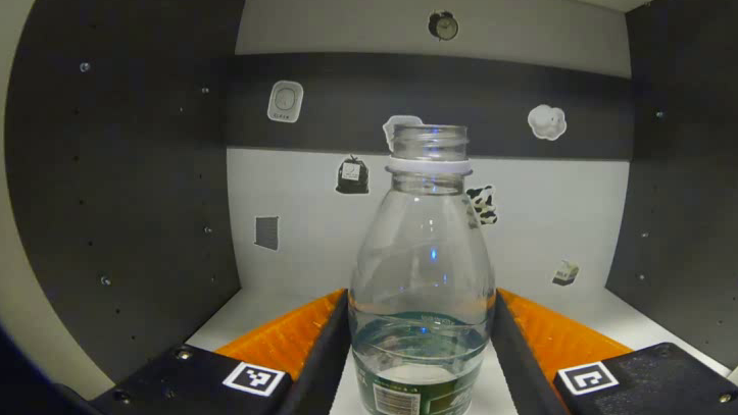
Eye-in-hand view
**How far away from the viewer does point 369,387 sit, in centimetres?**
13.1 centimetres

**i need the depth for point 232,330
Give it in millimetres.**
312 millimetres

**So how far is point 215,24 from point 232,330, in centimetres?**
36.2 centimetres

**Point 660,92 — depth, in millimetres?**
231 millimetres

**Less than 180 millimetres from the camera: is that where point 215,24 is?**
No

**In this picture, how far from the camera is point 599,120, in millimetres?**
300 millimetres

